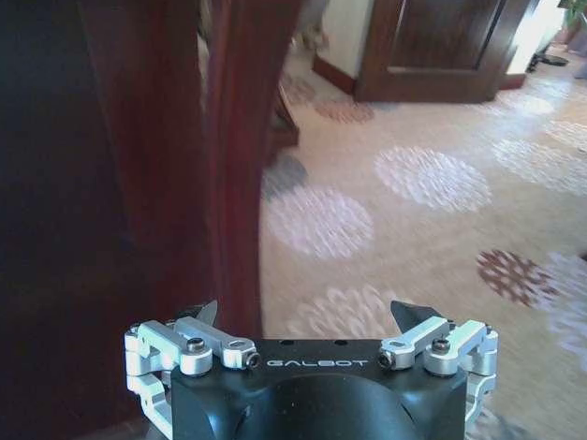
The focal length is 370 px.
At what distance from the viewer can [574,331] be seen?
35.81 inches

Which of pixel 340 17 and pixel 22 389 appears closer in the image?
pixel 22 389

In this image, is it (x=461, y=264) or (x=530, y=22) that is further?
(x=530, y=22)

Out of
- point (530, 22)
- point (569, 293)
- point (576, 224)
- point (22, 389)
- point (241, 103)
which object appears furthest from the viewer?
point (530, 22)

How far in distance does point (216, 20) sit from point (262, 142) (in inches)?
5.57

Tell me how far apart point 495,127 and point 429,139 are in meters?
0.457

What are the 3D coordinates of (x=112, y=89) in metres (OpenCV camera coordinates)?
(-0.321, -0.232, 0.643)

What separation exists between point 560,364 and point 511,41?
1716 mm

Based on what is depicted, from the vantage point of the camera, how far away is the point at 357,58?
6.095 feet

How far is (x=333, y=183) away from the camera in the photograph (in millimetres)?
1305

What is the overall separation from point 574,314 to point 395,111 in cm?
123.2

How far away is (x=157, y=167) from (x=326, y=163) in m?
0.765

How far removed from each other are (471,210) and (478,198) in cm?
9.8

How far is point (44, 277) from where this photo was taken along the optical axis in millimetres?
709

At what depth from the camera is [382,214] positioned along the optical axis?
1.191 meters

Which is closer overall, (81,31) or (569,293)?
(81,31)

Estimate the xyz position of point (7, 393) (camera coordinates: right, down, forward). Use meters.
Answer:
(-0.436, 0.265, 0.543)

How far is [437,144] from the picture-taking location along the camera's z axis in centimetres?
163.1

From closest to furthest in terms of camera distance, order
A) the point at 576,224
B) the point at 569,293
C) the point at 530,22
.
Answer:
1. the point at 569,293
2. the point at 576,224
3. the point at 530,22

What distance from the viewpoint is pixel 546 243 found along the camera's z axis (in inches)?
46.16

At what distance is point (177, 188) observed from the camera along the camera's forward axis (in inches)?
32.25

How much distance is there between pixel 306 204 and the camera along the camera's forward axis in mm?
1195

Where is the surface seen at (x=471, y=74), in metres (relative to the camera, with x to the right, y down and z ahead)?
(0.945, -0.774, 1.955)
